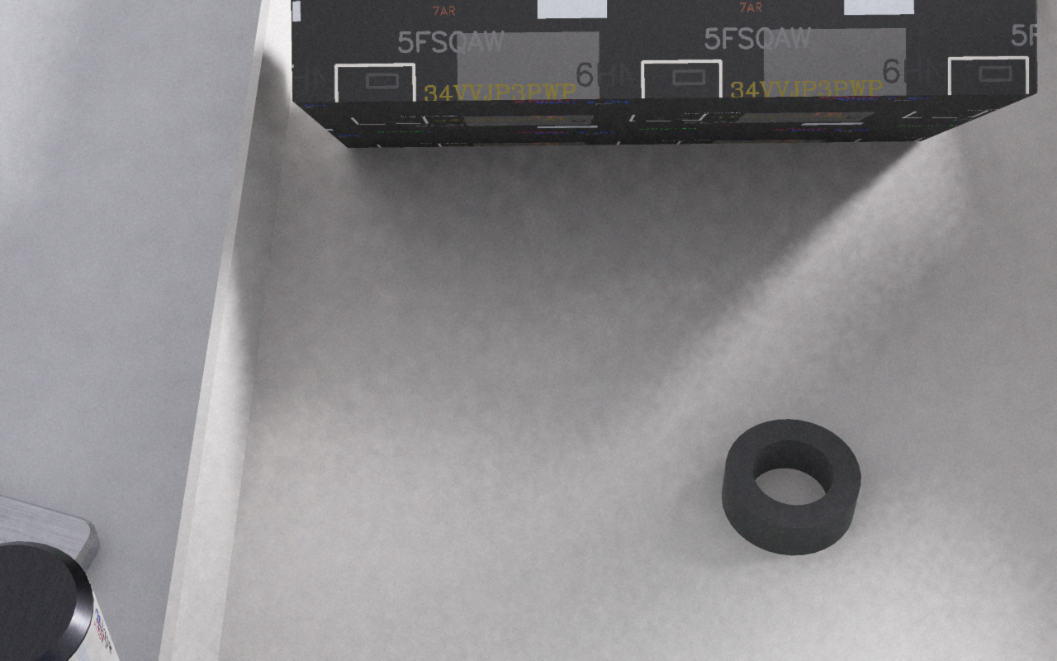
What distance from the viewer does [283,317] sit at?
75.0 centimetres

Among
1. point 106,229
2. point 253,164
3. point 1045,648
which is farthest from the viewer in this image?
point 106,229

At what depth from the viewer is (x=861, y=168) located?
0.810 metres

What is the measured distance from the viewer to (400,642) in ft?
2.098

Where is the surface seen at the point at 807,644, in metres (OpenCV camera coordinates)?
(0.106, 0.119, 0.638)

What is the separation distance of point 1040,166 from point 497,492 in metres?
0.323

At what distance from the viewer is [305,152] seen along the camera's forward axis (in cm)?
82.1

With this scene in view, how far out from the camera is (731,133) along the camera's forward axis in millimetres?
773

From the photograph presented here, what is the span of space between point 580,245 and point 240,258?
0.166 m

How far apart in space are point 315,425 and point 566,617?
0.141 m

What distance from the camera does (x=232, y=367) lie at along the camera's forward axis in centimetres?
67.3

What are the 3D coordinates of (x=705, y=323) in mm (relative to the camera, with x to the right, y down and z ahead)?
(79, -3, 745)

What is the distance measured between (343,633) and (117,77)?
14.19 inches

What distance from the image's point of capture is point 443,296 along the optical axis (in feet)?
2.485

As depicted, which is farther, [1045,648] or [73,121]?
[73,121]

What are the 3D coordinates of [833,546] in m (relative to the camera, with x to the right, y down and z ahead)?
(0.121, 0.086, 0.667)

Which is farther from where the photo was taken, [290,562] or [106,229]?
[106,229]

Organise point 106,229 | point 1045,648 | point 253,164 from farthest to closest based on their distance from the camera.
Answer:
point 106,229, point 253,164, point 1045,648

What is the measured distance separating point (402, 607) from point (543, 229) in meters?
0.213

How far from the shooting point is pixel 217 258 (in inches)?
30.65

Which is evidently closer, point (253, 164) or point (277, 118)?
point (253, 164)

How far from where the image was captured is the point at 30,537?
2.172 feet

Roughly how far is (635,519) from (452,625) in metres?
0.088
